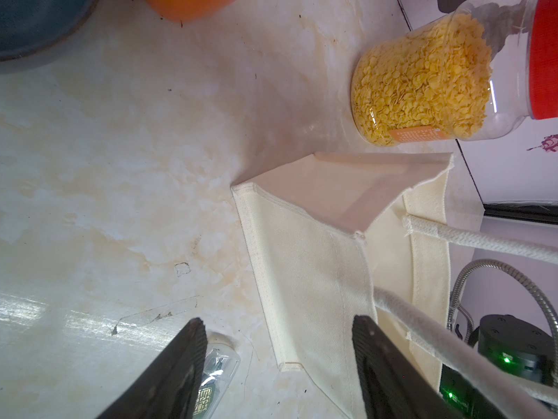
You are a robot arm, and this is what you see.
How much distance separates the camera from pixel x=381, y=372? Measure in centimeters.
7.8 centimeters from the camera.

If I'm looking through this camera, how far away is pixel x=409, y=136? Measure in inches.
About 12.0 inches.

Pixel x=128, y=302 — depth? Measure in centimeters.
19.6 centimeters.

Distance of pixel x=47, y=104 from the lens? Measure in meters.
Depth: 0.153 meters.

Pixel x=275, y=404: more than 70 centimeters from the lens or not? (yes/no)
no

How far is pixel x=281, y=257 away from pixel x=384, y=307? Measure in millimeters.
It comes to 101 millimeters.

